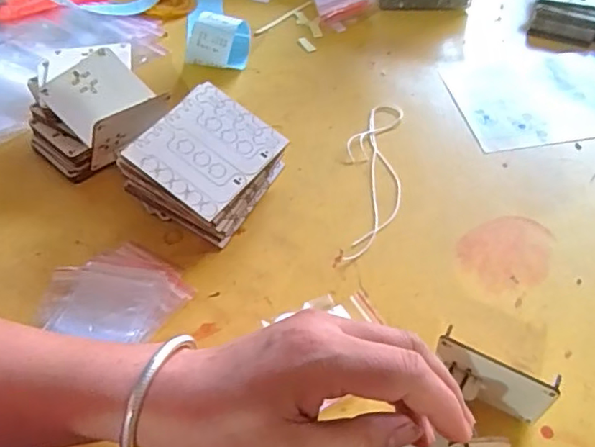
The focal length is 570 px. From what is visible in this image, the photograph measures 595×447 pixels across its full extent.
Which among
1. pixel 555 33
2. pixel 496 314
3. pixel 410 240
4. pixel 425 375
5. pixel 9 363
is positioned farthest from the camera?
pixel 555 33

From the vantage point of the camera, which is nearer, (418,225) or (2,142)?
(418,225)

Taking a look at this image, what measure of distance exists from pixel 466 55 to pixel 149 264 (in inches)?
17.84

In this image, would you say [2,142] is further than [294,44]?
No

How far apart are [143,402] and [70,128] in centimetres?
33.1

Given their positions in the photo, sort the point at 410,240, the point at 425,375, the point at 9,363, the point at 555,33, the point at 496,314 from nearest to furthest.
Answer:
the point at 425,375 < the point at 9,363 < the point at 496,314 < the point at 410,240 < the point at 555,33

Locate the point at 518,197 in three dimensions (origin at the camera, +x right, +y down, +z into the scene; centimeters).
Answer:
(20.1, -2.4, 50.5)

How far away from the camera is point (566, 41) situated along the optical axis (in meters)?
0.658

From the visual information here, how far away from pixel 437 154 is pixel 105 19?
43.0 cm

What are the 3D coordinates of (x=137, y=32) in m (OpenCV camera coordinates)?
(-0.185, -0.222, 0.687)

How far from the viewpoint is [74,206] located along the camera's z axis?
0.523 meters

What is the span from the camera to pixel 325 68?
2.124 ft

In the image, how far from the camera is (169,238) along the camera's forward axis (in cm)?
48.7

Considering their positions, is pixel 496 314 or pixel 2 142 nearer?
pixel 496 314

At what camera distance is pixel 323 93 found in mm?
617

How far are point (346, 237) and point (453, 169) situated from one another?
0.133 meters

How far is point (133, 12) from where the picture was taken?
71.1 centimetres

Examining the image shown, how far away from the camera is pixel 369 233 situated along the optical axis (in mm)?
486

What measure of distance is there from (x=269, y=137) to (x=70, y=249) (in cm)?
18.7

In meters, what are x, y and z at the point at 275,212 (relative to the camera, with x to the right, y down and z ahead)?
(-0.019, -0.009, 0.503)

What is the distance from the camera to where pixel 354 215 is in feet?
1.643

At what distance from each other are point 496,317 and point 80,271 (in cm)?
32.2

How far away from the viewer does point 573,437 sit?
0.364 metres
